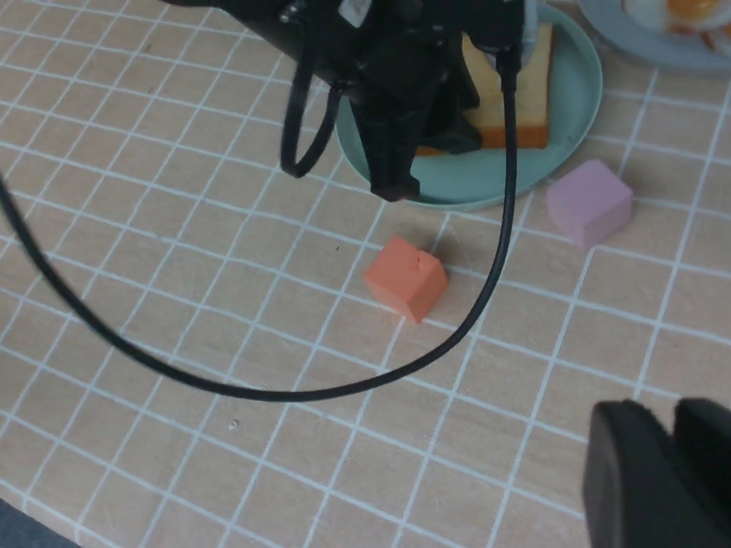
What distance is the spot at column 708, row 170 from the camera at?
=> 0.43 m
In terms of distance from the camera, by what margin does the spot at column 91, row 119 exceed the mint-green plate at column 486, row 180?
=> 0.15 m
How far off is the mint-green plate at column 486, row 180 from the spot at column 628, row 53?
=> 0.14 m
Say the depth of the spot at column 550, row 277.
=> 0.43 m
